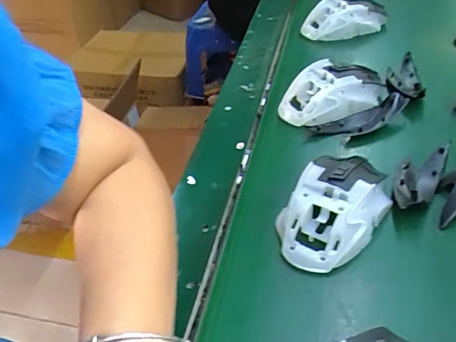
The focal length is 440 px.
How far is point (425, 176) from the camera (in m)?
0.349
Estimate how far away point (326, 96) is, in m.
0.430
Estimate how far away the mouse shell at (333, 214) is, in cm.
33.1
